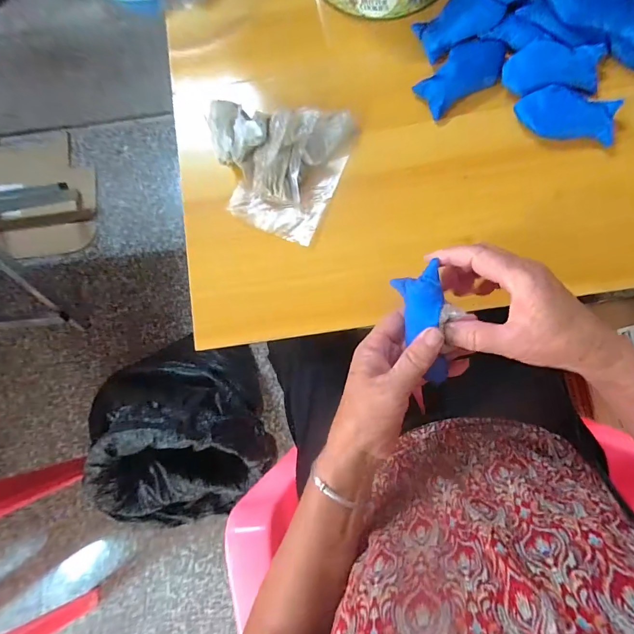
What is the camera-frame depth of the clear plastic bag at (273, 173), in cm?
39.1
